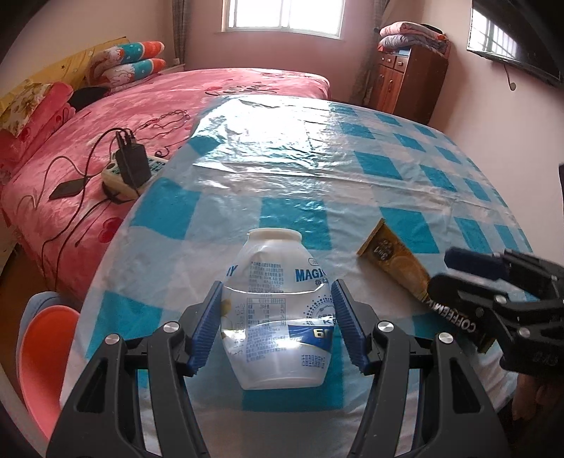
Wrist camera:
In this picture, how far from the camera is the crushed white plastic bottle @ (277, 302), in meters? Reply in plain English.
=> Looking through the camera, the crushed white plastic bottle @ (277, 302) is about 0.104 m away.
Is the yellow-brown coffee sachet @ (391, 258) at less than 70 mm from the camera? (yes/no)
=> No.
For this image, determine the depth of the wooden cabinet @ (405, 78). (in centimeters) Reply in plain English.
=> The distance between the lens and the wooden cabinet @ (405, 78) is 101.2 cm.
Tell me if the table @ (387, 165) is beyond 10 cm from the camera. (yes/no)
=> Yes.
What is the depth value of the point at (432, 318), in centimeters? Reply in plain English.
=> The camera is separated from the point at (432, 318) by 12.3 cm.
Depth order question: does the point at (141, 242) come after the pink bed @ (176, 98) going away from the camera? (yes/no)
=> No.
